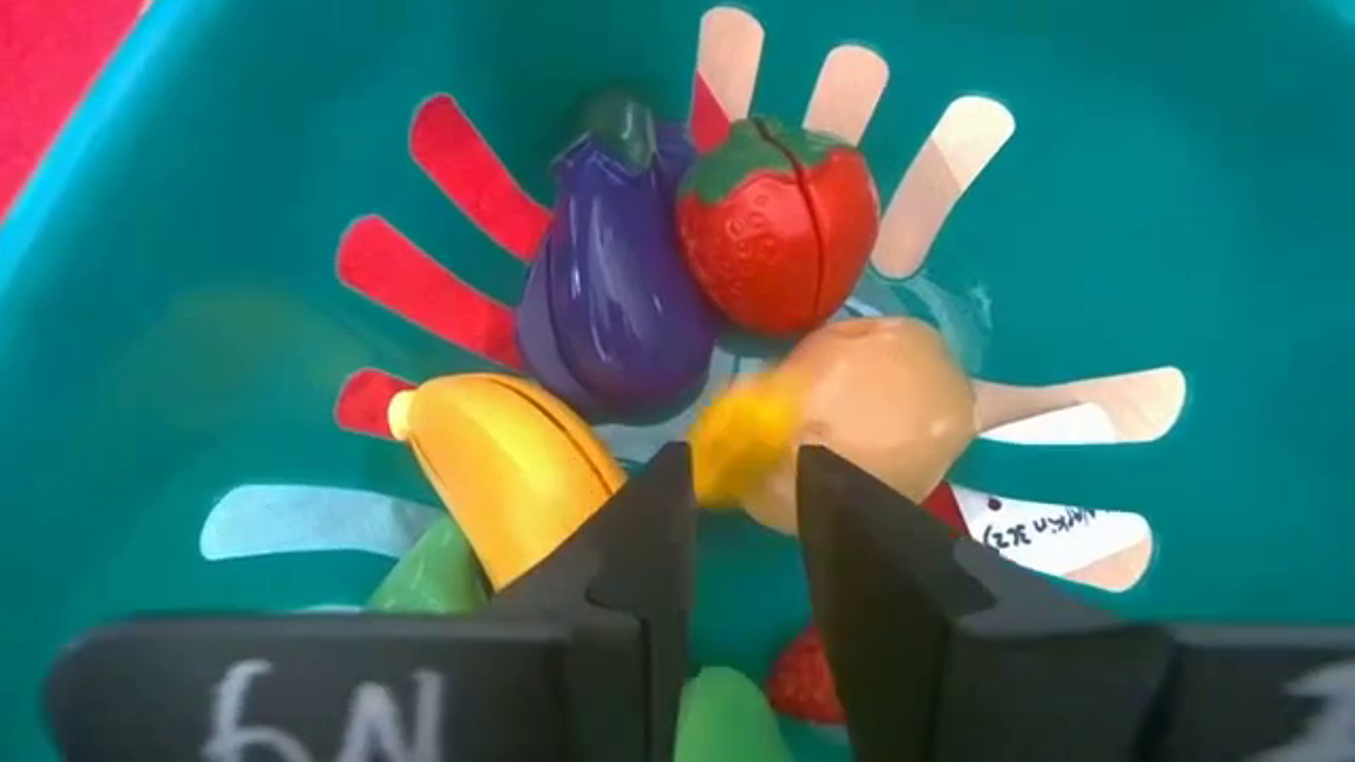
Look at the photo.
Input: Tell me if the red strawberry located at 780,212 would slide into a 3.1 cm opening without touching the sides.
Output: No.
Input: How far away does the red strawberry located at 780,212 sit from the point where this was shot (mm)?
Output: 140 mm.
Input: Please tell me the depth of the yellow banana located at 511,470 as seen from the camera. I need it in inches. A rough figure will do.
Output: 5 in.
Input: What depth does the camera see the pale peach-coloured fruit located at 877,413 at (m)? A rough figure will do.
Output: 0.14 m.
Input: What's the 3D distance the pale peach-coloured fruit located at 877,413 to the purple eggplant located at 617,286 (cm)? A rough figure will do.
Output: 6 cm.
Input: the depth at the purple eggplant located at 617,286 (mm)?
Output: 150 mm.
